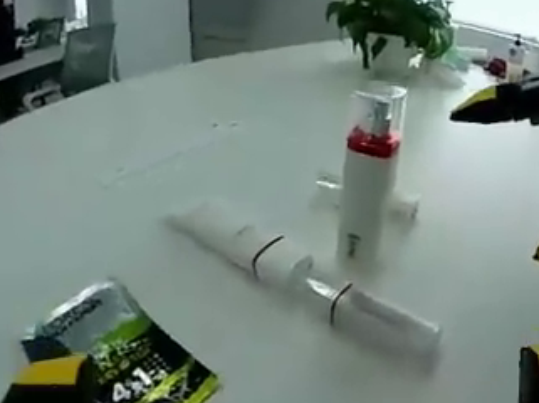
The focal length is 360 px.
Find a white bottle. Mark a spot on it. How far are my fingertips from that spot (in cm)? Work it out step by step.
Where the fingertips would meet: at (302, 329), depth ≈ 12.4 cm
White bottle: at (371, 160), depth ≈ 26.2 cm
Ahead = object depth − fingertip depth = 26.2 − 12.4 = 13.8 cm
Right of the fingertips ≈ 4.9 cm
Down from the fingertips ≈ -7.5 cm
Distance = √(ahead² + right² + down²) = √(13.8² + 4.9² + (-7.5)²) = 16.5 cm
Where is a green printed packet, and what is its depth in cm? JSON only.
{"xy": [151, 382], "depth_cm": 20.9}
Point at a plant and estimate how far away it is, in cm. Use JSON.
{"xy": [405, 9], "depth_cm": 87.5}
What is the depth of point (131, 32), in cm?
234.7
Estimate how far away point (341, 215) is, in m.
0.30
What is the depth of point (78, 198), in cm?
39.8
